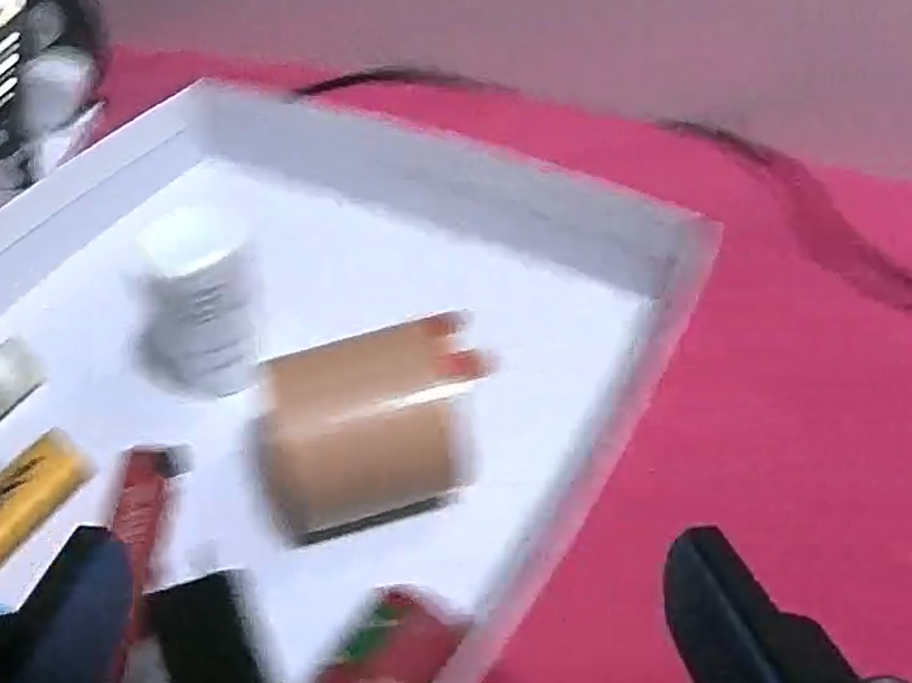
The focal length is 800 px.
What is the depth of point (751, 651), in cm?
8.2
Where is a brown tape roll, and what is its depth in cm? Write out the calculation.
Position in the image: (359, 446)
Endpoints: (351, 337), (402, 516)
Apparent size = sqrt((402 - 351)**2 + (516 - 337)**2) = 186 px
Real size ~ 5.1 cm
Distance = focal length * real size / apparent size = 800 * 5.1 / 186 = 21.9 cm
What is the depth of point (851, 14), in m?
0.308
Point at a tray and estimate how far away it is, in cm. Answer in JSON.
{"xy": [444, 167], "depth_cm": 31.5}
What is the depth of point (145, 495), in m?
0.226
